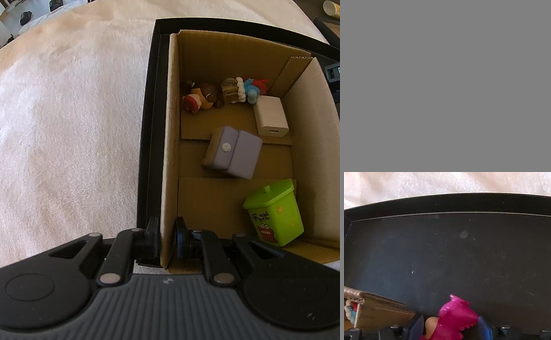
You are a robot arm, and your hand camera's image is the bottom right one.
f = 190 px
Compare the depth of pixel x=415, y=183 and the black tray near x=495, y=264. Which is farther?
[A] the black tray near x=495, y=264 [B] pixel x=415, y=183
B
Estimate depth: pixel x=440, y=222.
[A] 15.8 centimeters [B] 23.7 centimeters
B
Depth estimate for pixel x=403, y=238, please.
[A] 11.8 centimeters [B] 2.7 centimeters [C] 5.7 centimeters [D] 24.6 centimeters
D
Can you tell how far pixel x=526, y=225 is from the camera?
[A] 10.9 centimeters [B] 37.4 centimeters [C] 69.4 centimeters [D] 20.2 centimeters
D
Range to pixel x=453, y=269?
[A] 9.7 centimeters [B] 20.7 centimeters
B
